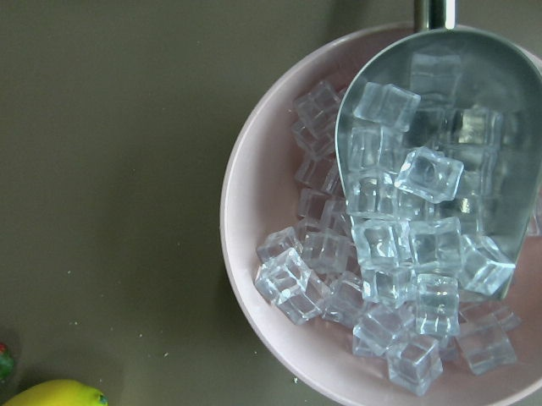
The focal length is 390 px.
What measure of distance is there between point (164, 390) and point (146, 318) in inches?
2.18

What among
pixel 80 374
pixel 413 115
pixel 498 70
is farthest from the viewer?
pixel 80 374

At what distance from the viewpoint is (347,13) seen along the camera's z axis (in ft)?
0.98

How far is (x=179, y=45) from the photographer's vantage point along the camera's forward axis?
30.5 centimetres

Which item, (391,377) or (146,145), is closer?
(391,377)

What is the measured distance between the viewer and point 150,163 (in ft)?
0.99

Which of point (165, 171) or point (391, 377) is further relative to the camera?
point (165, 171)

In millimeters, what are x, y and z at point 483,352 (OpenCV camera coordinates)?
(114, 81, 211)

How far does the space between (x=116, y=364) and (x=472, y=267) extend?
0.842 ft

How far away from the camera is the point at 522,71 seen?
0.570 feet

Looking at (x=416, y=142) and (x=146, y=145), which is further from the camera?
(x=146, y=145)

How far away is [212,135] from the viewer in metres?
0.30

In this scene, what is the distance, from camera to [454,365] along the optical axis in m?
0.22

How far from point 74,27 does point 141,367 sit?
27.1cm

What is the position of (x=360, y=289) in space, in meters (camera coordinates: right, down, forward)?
(0.051, 0.051, 0.225)

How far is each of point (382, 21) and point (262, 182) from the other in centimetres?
16.6

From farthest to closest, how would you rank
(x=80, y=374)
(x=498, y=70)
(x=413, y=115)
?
1. (x=80, y=374)
2. (x=413, y=115)
3. (x=498, y=70)

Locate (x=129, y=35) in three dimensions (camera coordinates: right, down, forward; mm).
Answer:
(-112, -131, 307)

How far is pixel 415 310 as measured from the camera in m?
0.21

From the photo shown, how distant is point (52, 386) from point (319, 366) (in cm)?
19.3

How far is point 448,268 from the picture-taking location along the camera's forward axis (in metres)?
0.20

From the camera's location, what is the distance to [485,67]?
18.6 centimetres

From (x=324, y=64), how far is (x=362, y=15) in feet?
0.39
